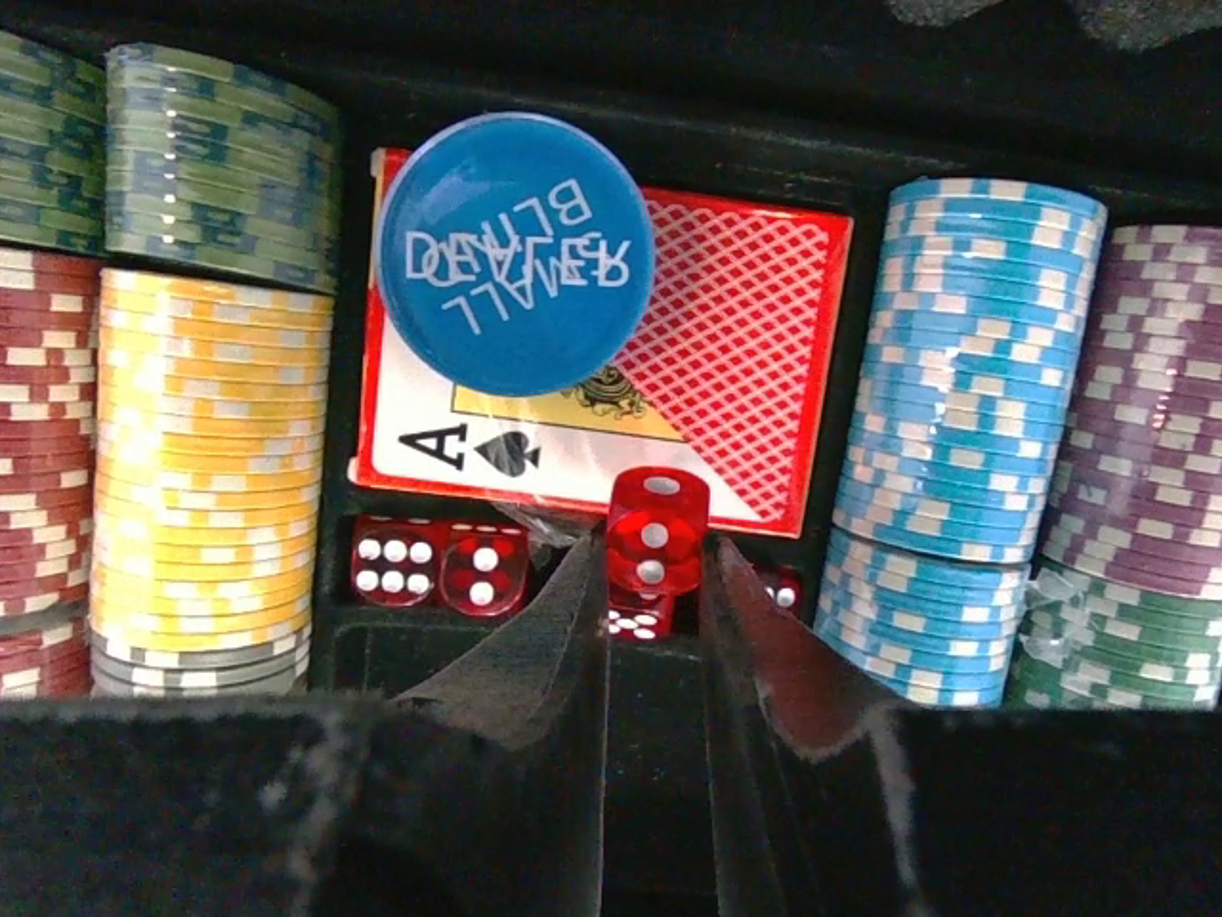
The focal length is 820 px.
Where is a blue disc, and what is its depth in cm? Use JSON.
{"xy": [514, 230], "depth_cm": 14.8}
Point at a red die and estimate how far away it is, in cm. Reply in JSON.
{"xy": [661, 495], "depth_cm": 14.3}
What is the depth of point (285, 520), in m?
0.156
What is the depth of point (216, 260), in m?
0.138
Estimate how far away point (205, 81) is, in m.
0.133
